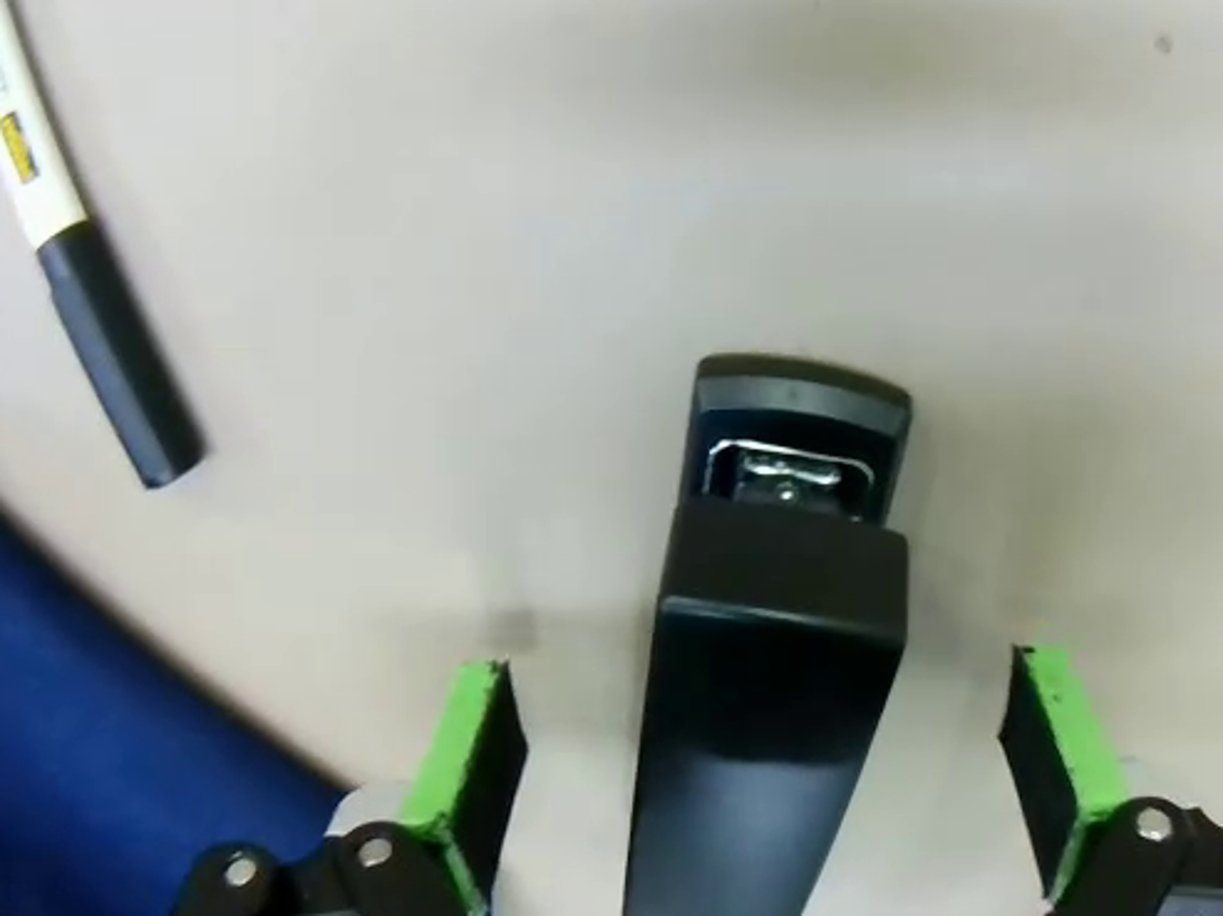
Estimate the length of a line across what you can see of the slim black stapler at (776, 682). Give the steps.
Actual size ≈ 3.1 cm
Edge pixels: (648, 666), (887, 696)
Size in pixels = √((887 − 648)² + (696 − 666)²) = 241 px
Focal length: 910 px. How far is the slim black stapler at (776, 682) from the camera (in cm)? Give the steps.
Depth = focal length × actual size ÷ size in pixels = 910 × 3.1 ÷ 241 = 11.7 cm
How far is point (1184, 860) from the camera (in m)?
0.087
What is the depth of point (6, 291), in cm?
14.3
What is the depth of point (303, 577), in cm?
16.0
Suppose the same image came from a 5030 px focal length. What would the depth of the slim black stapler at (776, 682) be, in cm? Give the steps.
Depth = focal length × actual size ÷ size in pixels = 5030 × 3.1 ÷ 241 = 64.7 cm
